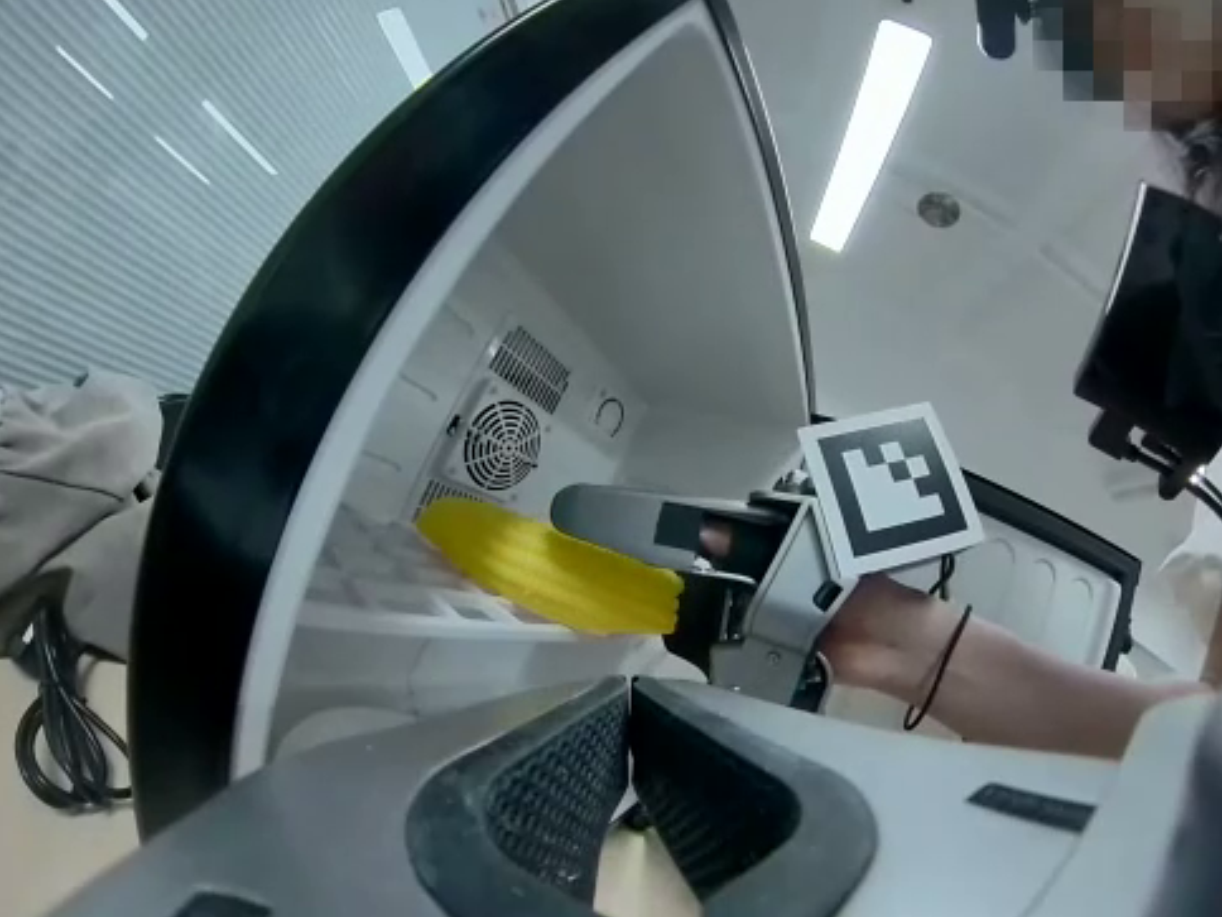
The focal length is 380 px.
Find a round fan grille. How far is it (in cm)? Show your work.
Position in the image: (503, 435)
Edges: (501, 402), (501, 488)
Apparent span = 488 − 402 = 86 px
Real span ≈ 7.6 cm
Distance = focal length × real span / apparent span = 380 × 7.6 / 86 = 33.6 cm
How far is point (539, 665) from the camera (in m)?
0.426
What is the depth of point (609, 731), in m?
0.091
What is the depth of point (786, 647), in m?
0.139
